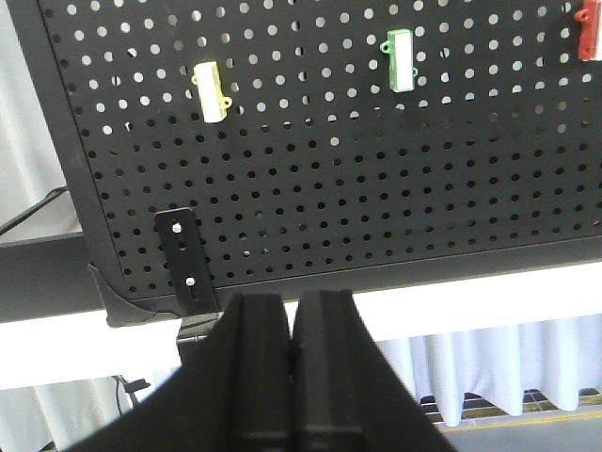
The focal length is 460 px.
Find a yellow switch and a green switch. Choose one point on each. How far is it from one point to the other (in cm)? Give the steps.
Yellow switch: pixel (212, 91), depth ~ 30.9 cm
Green switch: pixel (402, 57), depth ~ 29.9 cm
Offset across the image ~ 12.5 cm
Depth offset = 30.9 - 29.9 = 1.0 cm
Total distance = sqrt(offset across the image**2 + depth offset**2) = sqrt(12.5**2 + 1.0**2) = 12.5 cm
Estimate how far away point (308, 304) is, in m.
0.100
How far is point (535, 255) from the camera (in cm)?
36.5
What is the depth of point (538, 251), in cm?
36.4
